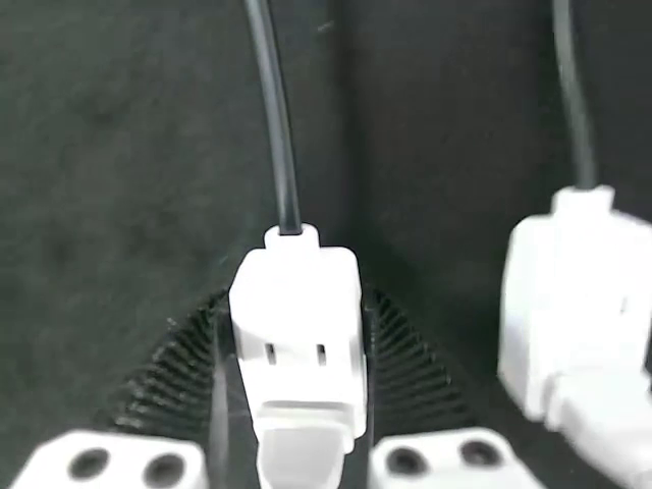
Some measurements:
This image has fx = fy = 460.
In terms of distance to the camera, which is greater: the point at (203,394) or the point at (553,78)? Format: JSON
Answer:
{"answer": "point at (553,78)"}
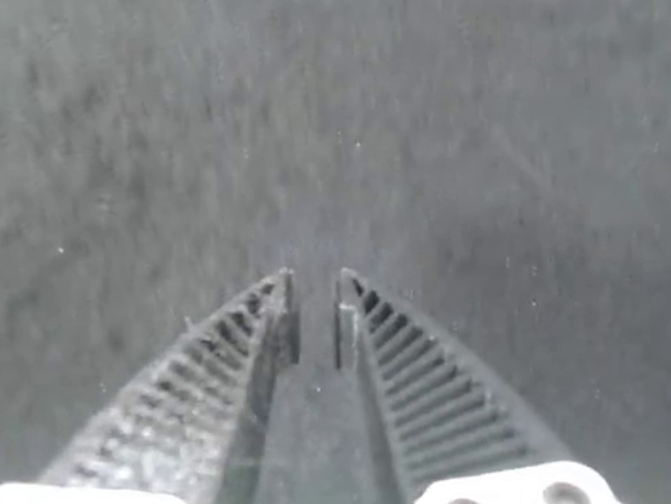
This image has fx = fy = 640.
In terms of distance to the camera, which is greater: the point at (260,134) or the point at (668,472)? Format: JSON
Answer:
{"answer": "point at (260,134)"}
